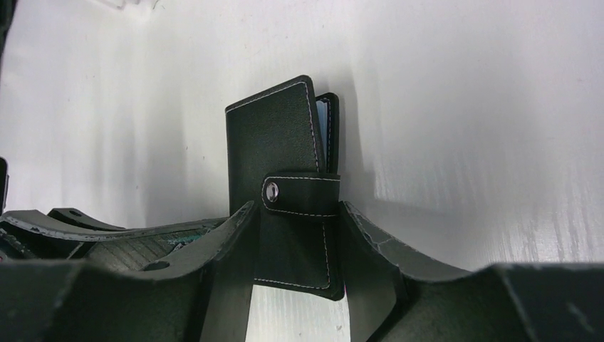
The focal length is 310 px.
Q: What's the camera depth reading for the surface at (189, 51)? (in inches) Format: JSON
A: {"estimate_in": 9.2}
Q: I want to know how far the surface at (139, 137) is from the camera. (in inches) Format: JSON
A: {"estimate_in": 10.4}
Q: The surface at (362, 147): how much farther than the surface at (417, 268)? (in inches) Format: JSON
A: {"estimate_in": 3.5}
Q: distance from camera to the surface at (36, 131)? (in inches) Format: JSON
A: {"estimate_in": 15.2}
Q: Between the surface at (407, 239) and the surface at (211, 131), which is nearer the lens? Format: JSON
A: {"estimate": "surface at (407, 239)"}
